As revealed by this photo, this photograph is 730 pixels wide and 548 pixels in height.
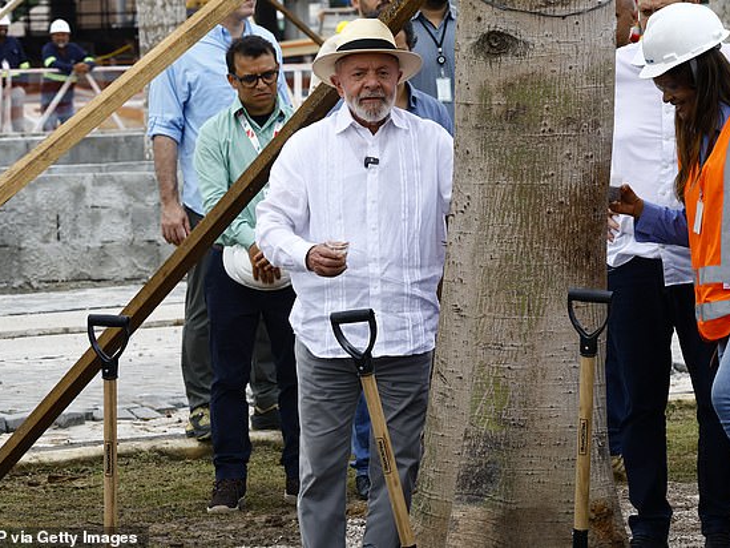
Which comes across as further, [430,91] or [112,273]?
[112,273]

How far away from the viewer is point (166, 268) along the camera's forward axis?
28.7 ft

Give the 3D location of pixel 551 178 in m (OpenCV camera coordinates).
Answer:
(0.57, -0.29, 7.36)

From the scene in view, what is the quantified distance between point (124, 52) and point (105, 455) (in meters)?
47.7

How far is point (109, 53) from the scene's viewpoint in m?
56.8

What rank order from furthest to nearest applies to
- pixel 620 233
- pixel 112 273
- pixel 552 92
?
pixel 112 273 > pixel 620 233 > pixel 552 92

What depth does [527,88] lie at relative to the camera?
24.0 ft

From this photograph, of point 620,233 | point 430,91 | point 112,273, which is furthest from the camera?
point 112,273

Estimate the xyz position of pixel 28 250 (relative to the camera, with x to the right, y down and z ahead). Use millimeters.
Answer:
(-3044, -211, 21836)

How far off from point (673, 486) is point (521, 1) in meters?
3.82

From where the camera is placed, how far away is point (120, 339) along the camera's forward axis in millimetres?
8482

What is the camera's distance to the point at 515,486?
7.45 meters

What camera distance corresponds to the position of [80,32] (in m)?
58.9

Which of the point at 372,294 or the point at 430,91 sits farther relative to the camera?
the point at 430,91

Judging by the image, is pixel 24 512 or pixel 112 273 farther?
pixel 112 273

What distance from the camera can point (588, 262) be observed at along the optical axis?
7446 mm

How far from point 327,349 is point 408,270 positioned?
374 mm

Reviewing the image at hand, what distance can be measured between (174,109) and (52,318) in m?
7.86

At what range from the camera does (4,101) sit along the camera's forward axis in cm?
2721

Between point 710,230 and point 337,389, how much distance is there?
1396mm

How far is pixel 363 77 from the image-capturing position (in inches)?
318

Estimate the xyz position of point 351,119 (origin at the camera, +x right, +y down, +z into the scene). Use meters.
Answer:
(-0.04, -0.52, 8.10)

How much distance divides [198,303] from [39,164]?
12.3 feet
